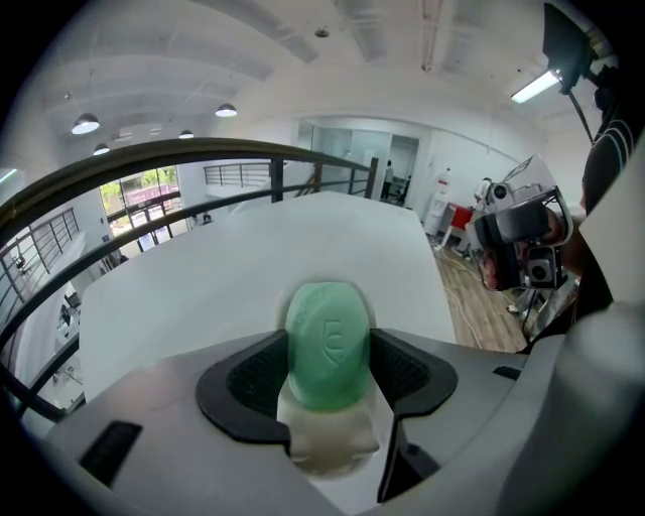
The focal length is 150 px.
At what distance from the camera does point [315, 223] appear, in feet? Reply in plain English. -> That's 1.6 ft.
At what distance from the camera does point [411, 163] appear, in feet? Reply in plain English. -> That's 16.7 ft.
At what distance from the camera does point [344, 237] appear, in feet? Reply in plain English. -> That's 1.4 ft.
